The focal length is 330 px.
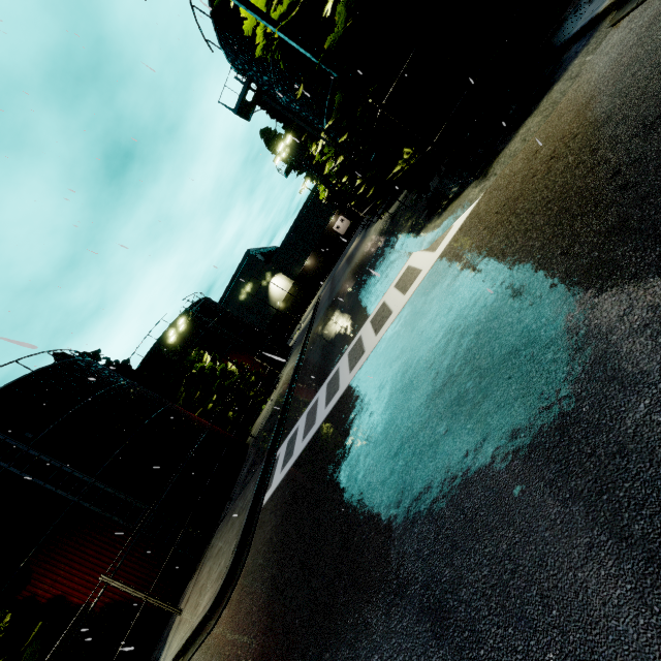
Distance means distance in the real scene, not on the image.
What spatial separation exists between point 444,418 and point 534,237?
9.74 ft

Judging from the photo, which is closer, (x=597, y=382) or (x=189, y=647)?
(x=597, y=382)

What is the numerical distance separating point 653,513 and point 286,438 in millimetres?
12269

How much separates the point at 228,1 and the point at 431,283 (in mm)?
10648

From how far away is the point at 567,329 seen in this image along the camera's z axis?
10.9ft

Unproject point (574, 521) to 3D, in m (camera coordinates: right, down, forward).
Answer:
(1.71, 1.33, 2.31)

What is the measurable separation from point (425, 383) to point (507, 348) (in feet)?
5.37

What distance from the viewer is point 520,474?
290cm

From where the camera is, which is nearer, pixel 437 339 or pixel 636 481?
pixel 636 481

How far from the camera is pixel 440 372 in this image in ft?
16.8

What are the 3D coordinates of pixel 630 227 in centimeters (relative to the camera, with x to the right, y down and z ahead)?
(300, -103, 331)

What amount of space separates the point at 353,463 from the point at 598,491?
434 centimetres

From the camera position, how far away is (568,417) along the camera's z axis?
109 inches

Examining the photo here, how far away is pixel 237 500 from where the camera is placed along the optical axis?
14023mm

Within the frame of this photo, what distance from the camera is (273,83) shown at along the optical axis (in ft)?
55.7

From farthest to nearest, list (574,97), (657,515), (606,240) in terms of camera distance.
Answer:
(574,97) → (606,240) → (657,515)

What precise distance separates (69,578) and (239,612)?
10.8 meters

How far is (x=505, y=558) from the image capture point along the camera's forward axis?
2.60m

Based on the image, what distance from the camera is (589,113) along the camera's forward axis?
5.42 m

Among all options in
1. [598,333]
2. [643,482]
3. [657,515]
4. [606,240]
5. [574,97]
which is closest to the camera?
[657,515]

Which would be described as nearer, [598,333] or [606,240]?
[598,333]

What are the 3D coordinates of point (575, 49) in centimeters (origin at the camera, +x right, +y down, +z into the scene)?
(549, -629, 739)

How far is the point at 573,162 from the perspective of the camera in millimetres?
4992
